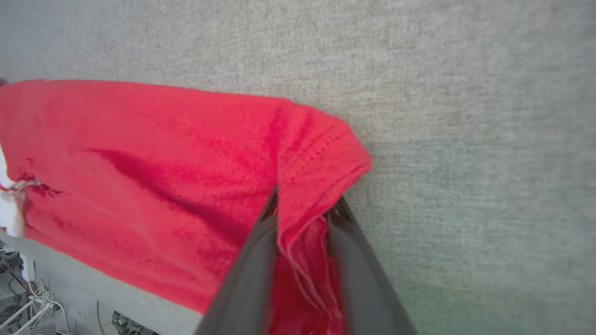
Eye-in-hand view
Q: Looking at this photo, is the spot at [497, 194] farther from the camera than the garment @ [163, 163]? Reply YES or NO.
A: NO.
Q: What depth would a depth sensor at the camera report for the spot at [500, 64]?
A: The spot at [500, 64] sits 6.9 centimetres from the camera.
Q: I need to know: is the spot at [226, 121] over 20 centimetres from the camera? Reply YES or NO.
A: NO.
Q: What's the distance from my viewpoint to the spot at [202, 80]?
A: The distance from the camera to the spot at [202, 80] is 11.3 centimetres.
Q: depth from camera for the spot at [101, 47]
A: From the viewpoint of this photo, the spot at [101, 47] is 14.3 centimetres away.
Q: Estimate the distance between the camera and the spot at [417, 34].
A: The spot at [417, 34] has a depth from the camera of 7.6 centimetres.
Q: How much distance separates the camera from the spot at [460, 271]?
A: The depth of the spot at [460, 271] is 8.2 centimetres.
